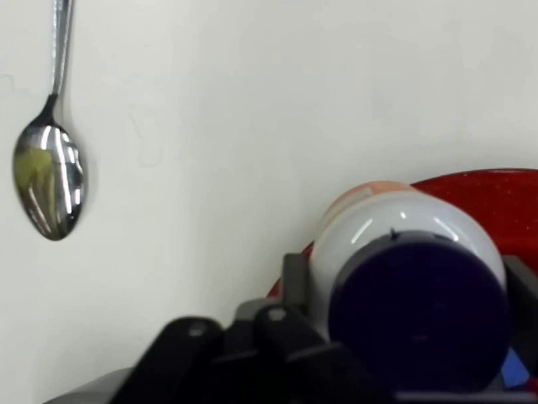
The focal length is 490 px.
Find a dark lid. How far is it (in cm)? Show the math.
Position in the image: (417, 316)
Endpoints: (330, 308), (508, 312)
Size in the image = sqrt((508 - 330)^2 + (312 - 308)^2) = 178 px
Actual size: about 5.1 cm
Distance = focal length * actual size / size in the image = 490 * 5.1 / 178 = 14.0 cm
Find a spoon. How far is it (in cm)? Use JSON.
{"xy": [49, 177], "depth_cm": 27.5}
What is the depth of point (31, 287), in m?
0.282
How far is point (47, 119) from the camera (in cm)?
27.7
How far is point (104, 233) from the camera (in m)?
0.277
